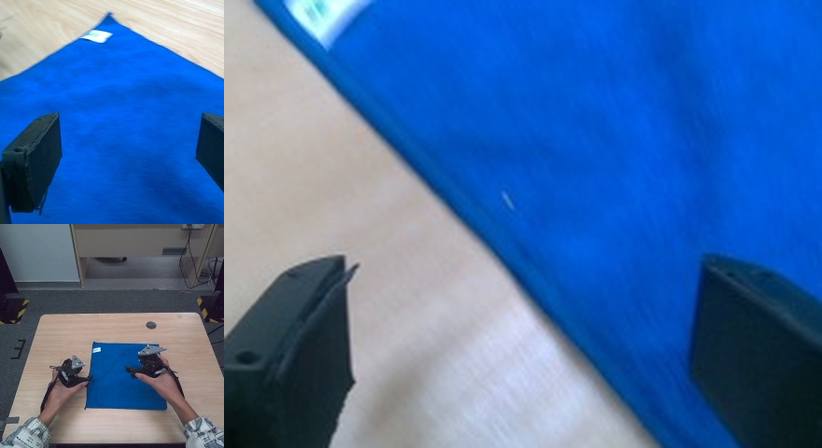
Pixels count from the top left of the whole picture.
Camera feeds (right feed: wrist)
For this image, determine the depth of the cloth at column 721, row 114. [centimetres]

The cloth at column 721, row 114 sits about 15.6 centimetres away.

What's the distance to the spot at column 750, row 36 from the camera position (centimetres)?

Roughly 16.8 centimetres from the viewpoint.

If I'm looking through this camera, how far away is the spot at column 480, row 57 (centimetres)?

Approximately 16.8 centimetres.

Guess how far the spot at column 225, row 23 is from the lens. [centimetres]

The spot at column 225, row 23 sits about 18.0 centimetres away.

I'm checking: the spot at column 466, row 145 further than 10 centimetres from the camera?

Yes.

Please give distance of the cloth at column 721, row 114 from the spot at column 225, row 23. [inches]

The distance is about 6.0 inches.

